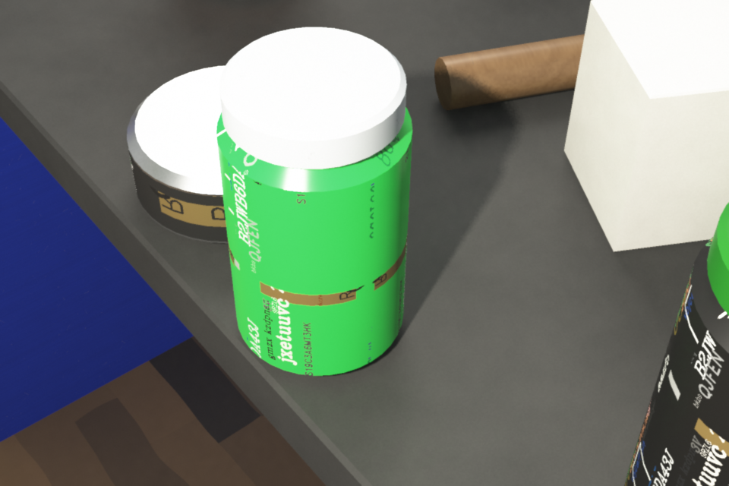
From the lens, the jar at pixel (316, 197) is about 13 in away.
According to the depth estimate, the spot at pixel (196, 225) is 17 in from the camera.
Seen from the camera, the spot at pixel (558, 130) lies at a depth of 20 in.
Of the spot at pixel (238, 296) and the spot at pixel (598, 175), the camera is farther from the spot at pixel (598, 175).
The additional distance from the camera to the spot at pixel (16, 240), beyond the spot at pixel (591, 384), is 26 in.
